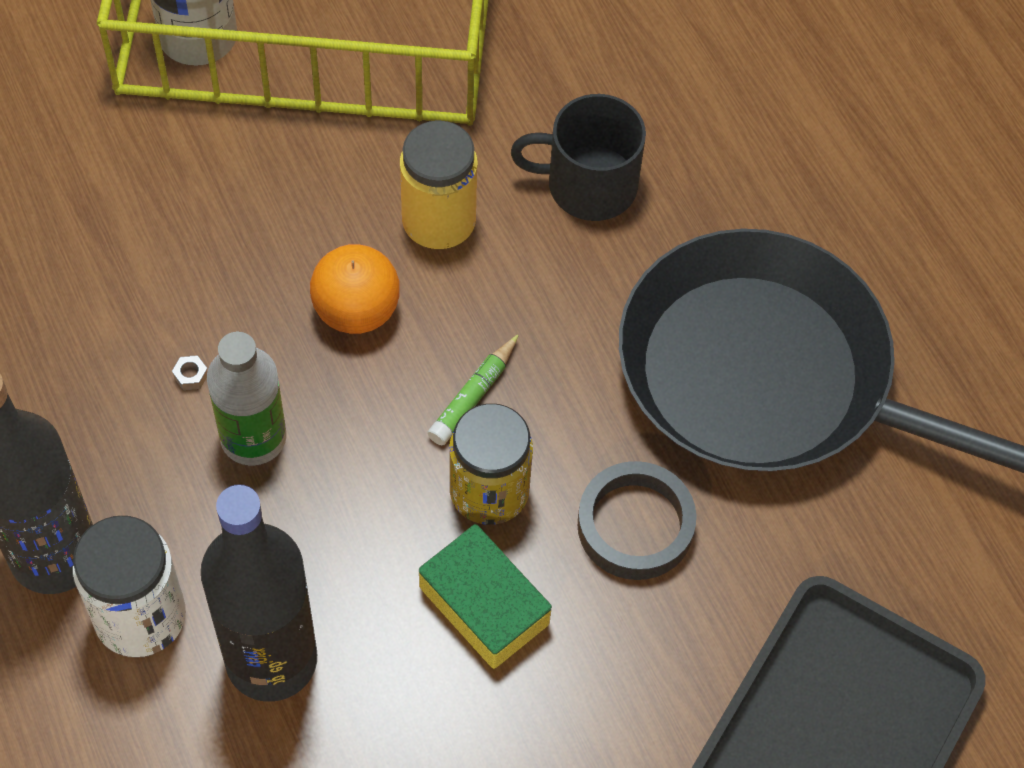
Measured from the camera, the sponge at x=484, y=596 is 1.65 m away.
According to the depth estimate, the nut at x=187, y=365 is 1.78 m from the camera.
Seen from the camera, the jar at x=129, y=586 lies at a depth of 1.55 m.
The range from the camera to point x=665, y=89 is 1.94 m.
